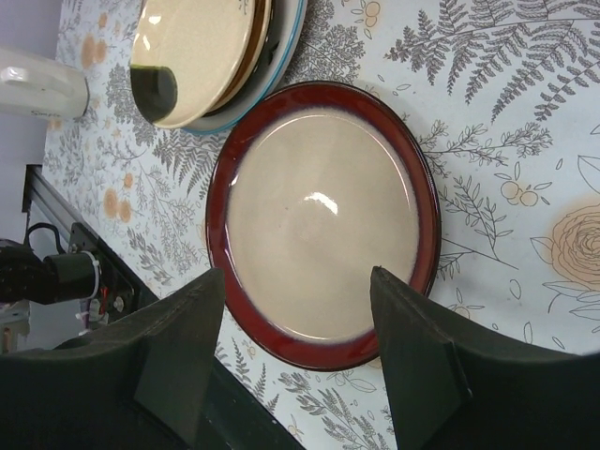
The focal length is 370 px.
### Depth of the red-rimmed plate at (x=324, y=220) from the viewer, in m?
About 0.276 metres.

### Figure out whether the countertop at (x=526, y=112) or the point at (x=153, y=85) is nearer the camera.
The countertop at (x=526, y=112).

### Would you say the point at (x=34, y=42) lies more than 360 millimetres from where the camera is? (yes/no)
Yes.

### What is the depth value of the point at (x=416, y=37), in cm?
About 22.8 centimetres.

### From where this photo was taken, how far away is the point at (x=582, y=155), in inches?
About 7.1 inches.

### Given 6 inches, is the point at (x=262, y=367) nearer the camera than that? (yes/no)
No.

